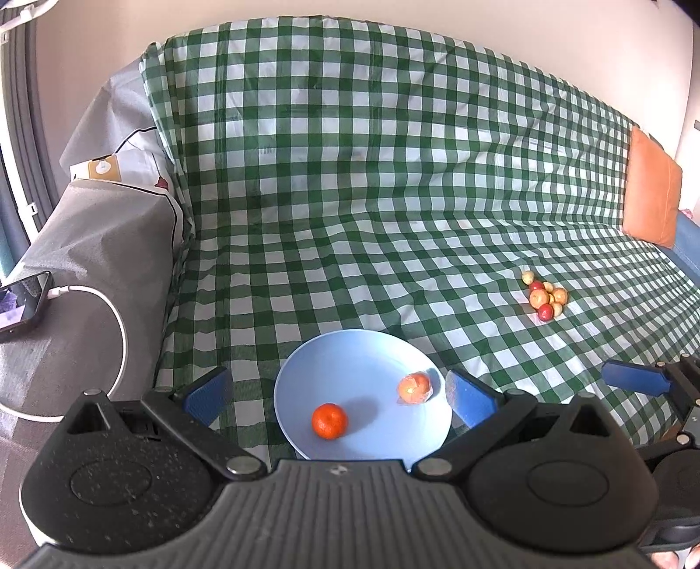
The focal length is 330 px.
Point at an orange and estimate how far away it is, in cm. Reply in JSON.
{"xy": [329, 419], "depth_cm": 29.8}
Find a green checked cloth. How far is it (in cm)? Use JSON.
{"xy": [372, 176], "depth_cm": 61.8}
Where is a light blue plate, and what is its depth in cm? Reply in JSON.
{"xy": [353, 370], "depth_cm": 37.6}
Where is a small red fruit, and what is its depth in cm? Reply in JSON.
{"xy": [545, 313], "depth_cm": 46.9}
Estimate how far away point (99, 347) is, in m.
0.218
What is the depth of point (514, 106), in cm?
60.3
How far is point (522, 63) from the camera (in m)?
0.565
